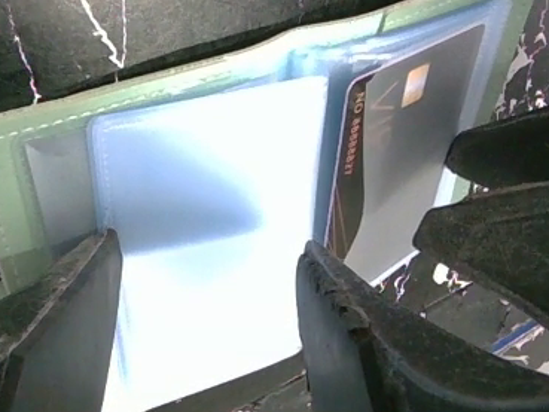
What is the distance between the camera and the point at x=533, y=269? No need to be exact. Around 16 cm
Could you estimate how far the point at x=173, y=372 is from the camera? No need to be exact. Around 18 cm
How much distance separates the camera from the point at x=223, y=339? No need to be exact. Around 19 cm
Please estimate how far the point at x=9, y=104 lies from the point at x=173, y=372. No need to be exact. Around 9 cm
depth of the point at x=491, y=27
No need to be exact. Around 19 cm
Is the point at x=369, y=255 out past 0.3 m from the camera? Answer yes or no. No
